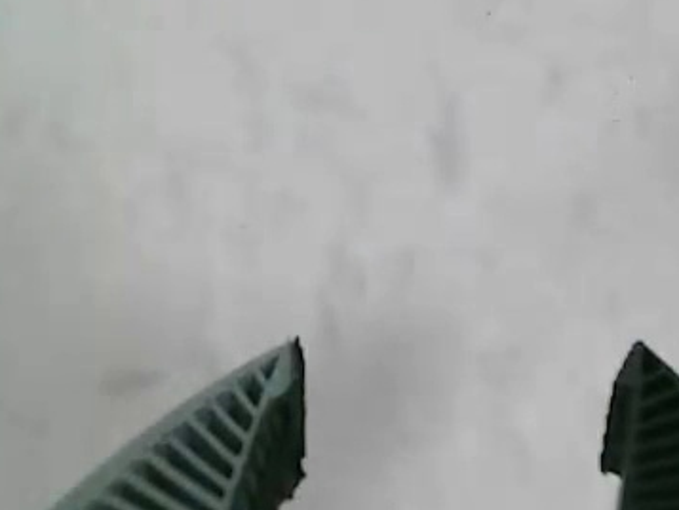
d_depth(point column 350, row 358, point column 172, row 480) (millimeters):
85
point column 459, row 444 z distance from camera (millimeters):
174
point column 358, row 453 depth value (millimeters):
179
